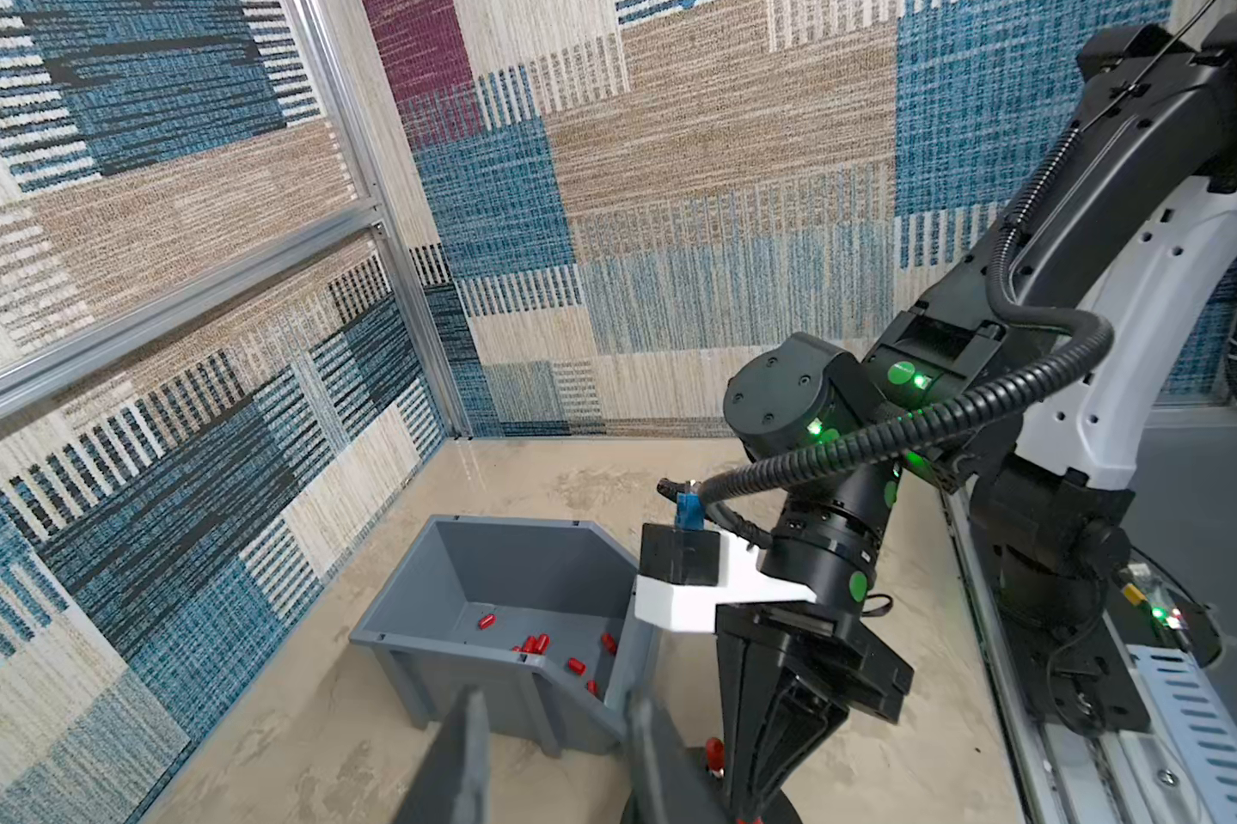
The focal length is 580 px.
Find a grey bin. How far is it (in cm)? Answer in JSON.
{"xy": [533, 572], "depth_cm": 61.3}
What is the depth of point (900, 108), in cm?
60.0
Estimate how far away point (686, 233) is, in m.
0.746
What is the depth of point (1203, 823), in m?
0.356
